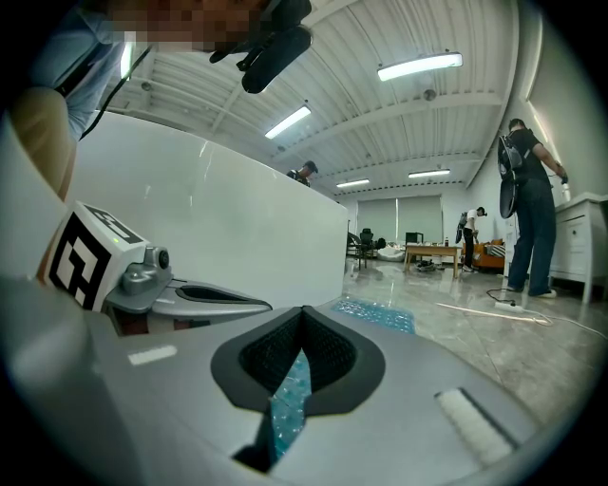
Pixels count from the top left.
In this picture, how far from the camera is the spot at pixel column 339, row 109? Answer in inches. 82.0 in
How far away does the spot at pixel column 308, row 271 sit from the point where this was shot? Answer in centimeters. 63.6 cm
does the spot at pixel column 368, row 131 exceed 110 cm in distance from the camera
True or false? true
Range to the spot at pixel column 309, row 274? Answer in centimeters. 64.4 cm
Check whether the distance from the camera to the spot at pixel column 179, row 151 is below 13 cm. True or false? false
